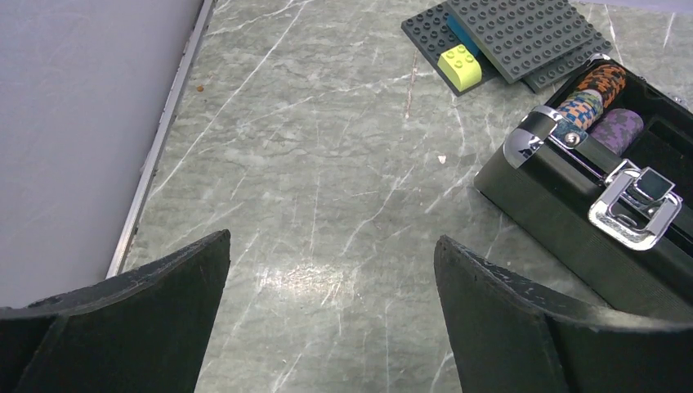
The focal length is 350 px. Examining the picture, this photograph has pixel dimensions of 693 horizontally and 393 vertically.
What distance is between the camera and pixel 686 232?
5.96 inches

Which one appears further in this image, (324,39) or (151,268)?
(324,39)

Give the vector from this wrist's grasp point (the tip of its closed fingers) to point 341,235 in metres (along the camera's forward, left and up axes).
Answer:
(0.234, -0.001, -0.022)

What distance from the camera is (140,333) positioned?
0.084m

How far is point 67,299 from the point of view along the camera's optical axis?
0.078 m

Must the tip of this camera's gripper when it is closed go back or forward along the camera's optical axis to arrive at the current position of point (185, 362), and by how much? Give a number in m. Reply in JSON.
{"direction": "back", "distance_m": 0.041}

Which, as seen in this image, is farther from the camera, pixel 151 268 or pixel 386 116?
pixel 386 116

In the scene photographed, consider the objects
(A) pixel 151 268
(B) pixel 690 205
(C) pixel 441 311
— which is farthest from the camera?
(B) pixel 690 205

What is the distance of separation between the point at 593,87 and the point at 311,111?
32.6 centimetres

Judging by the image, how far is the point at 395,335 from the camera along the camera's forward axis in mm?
352

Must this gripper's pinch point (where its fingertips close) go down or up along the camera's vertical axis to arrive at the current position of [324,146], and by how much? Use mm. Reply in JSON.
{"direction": "up", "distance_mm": 78}

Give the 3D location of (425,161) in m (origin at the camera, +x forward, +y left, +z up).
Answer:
(0.411, -0.093, 0.043)

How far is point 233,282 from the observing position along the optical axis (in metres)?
0.367

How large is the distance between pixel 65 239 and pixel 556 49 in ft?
1.845

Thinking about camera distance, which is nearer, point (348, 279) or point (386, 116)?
point (348, 279)

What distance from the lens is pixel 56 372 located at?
0.061 metres

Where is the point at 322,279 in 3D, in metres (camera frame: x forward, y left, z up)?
(0.369, 0.024, -0.084)

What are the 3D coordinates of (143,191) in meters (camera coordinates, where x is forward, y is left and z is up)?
(0.409, 0.236, 0.009)

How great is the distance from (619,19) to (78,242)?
721 mm

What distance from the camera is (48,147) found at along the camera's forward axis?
31.3cm

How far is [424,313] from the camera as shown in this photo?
0.358 metres

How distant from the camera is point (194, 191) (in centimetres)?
39.9

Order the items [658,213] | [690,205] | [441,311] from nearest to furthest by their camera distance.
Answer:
[658,213] → [441,311] → [690,205]

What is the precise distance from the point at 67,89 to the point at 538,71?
0.509 metres

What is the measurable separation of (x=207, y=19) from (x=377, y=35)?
23.2 cm

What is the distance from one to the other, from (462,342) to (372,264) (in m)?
0.262

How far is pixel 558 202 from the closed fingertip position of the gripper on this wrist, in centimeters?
11.8
